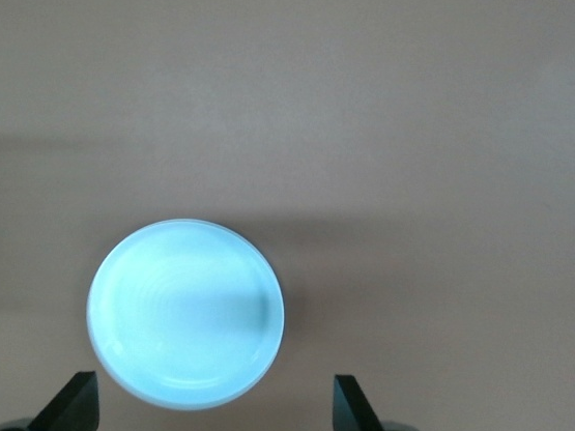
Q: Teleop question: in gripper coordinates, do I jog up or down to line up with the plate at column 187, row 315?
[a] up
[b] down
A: b
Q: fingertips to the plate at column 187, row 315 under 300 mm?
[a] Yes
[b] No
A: a
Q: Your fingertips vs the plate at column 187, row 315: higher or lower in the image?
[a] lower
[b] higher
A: a
